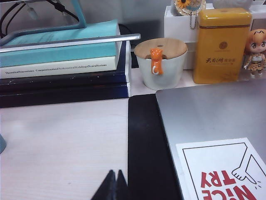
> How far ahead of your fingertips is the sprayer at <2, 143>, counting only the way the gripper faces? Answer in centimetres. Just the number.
14.8
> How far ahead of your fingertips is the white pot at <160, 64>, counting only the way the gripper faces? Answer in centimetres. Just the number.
26.0
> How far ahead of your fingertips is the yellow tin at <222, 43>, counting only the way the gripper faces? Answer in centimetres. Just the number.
27.5
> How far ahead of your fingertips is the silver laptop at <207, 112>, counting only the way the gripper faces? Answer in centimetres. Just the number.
18.4
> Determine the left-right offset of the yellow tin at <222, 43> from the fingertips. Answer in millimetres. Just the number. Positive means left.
-156
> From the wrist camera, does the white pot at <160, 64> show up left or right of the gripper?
right
